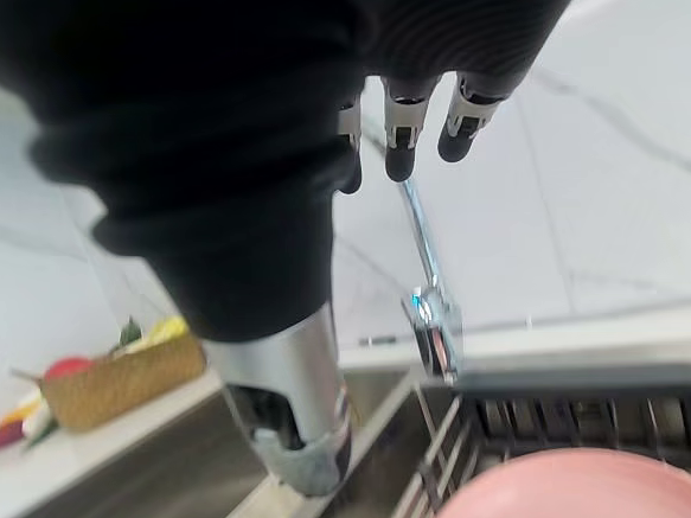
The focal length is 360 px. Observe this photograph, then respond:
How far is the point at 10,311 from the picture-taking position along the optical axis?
0.809 metres

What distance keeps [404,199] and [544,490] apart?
1.262 ft

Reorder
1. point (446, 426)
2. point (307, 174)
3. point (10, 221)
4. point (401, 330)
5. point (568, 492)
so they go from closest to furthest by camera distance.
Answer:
point (307, 174) → point (568, 492) → point (446, 426) → point (401, 330) → point (10, 221)

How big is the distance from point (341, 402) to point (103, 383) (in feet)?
2.320

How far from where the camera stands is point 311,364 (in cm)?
6.4

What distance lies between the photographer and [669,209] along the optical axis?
0.397m

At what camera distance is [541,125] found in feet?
1.452

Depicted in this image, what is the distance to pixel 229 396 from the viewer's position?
66 millimetres

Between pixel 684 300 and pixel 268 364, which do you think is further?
pixel 684 300

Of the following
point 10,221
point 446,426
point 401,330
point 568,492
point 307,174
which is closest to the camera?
point 307,174

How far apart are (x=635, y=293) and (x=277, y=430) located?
505 mm

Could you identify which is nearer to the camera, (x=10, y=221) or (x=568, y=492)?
(x=568, y=492)

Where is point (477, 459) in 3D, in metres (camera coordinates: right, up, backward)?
(0.134, -0.205, -0.361)

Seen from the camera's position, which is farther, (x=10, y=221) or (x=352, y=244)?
(x=10, y=221)

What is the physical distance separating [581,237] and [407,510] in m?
0.367

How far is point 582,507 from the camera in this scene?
245 millimetres

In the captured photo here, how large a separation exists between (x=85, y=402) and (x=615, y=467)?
0.728m

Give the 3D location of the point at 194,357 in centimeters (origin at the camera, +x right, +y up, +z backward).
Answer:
(-29.7, -19.4, -70.1)

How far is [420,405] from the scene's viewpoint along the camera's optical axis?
0.420 meters

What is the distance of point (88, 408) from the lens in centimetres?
59.9

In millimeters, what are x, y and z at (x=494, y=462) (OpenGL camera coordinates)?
(150, -204, -354)

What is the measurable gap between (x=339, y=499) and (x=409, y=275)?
0.327 metres

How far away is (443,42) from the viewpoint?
7.5cm
